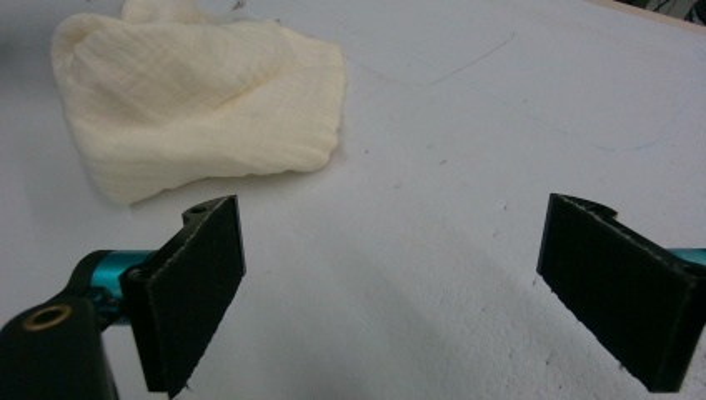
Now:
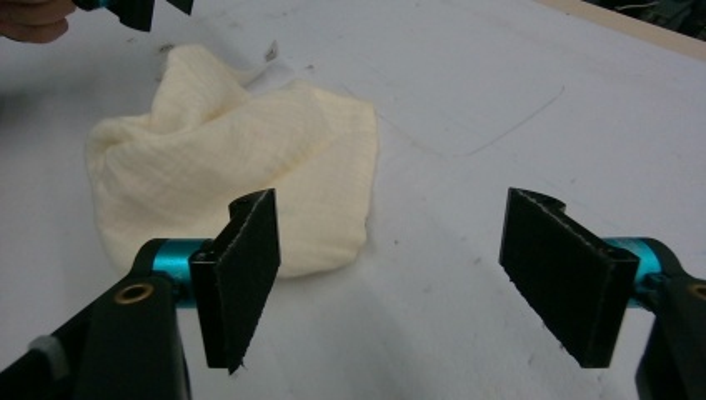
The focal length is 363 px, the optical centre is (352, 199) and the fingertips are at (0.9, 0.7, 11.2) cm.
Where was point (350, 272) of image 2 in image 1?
[324, 175]
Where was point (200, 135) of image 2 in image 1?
[174, 28]
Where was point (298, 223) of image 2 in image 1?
[272, 124]
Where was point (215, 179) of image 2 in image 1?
[189, 76]
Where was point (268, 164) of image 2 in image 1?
[241, 73]
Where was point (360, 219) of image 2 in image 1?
[332, 128]
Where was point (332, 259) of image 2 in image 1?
[306, 156]
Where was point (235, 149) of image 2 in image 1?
[208, 51]
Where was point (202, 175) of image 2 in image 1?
[176, 69]
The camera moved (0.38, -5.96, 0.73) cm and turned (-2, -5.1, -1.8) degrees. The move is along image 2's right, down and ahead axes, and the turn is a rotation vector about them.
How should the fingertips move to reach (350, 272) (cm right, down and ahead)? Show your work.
In image 1: (324, 175)
Lens distortion: small
Corrected for the turn = (324, 175) rotated by (2, 5.1, 1.8) degrees = (357, 162)
Parallax in y = 162 - 272 = -110 px
Pixels from centre = 162 - 199 = -37 px
Depth = (focal length · move down - pixels from centre · move ahead) / parallax = (363 · (-5.96) - (-37) · 0.73) / (-110) = (-2163.48 - (-27.01)) / (-110) = -2136.47 / (-110) = 19.4 cm
Right of the camera = (x - centre x) · depth / focal length = (350 - 352) · 19.4 / 363 = -0.1 cm
Down from the camera = (y - centre y) · depth / focal length = (272 - 199) · 19.4 / 363 = 3.9 cm
Offset = (right, down, depth) - fingertips = (-0.1, 3.9, 19.4) - (0.9, 0.7, 11.2) = (-1.0, 3.2, 8.2) cm
Between the fingers? no
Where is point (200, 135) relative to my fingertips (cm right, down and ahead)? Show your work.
In image 1: (174, 28)
Lens distortion: small
Corrected for the turn = (174, 28) rotated by (2, 5.1, 1.8) degrees = (215, 14)
Parallax in y = 14 - 135 = -121 px
Pixels from centre = 14 - 199 = -185 px
Depth = (focal length · move down - pixels from centre · move ahead) / parallax = (363 · (-5.96) - (-185) · 0.73) / (-121) = (-2163.48 - (-135.05)) / (-121) = -2028.43 / (-121) = 16.8 cm
Right of the camera = (x - centre x) · depth / focal length = (200 - 352) · 16.8 / 363 = -7.0 cm
Down from the camera = (y - centre y) · depth / focal length = (135 - 199) · 16.8 / 363 = -3.0 cm
Offset = (right, down, depth) - fingertips = (-7.0, -3.0, 16.8) - (0.9, 0.7, 11.2) = (-7.9, -3.7, 5.6) cm
Between the fingers? no
